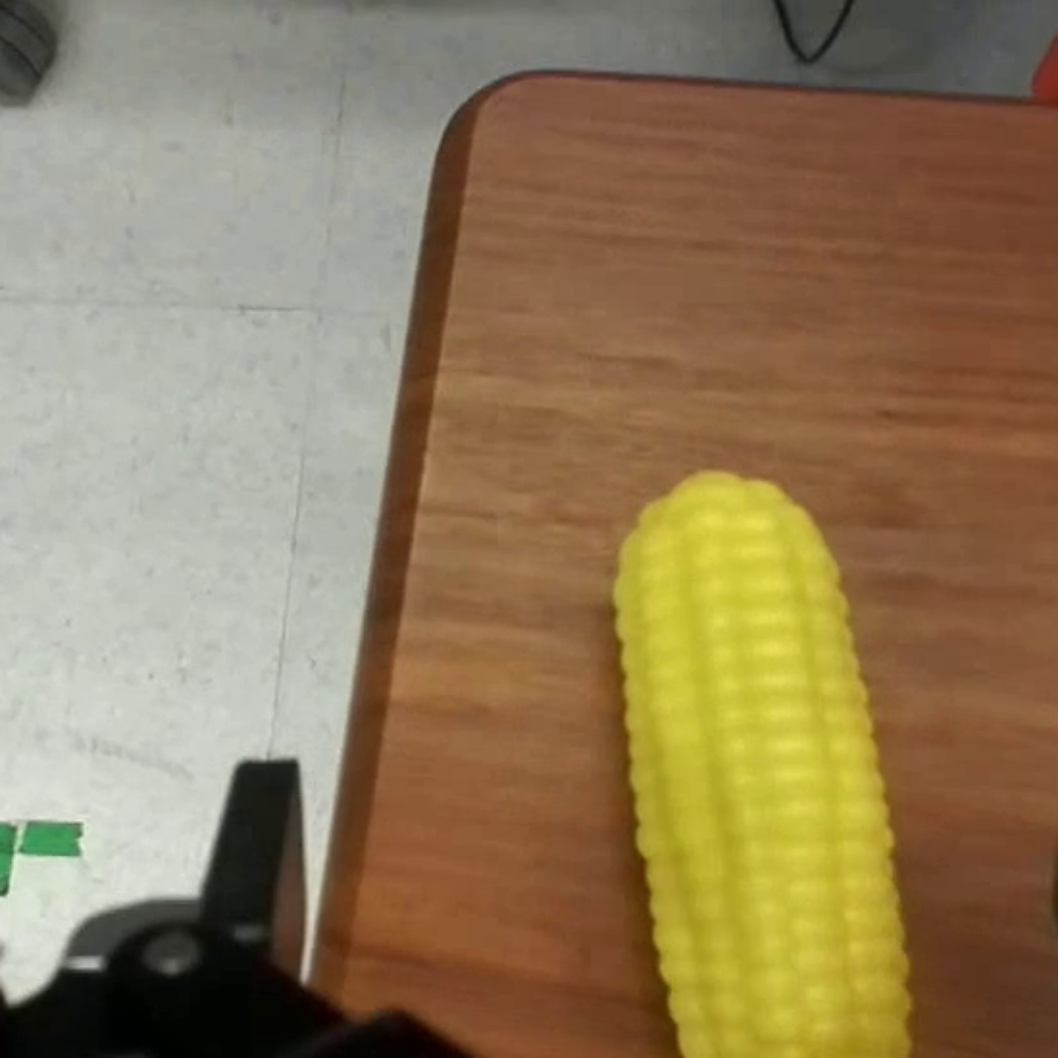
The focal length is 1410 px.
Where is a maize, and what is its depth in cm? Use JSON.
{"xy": [749, 720], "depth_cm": 18.0}
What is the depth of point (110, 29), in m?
1.082
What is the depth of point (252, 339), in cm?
102.6
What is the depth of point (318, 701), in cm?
97.2
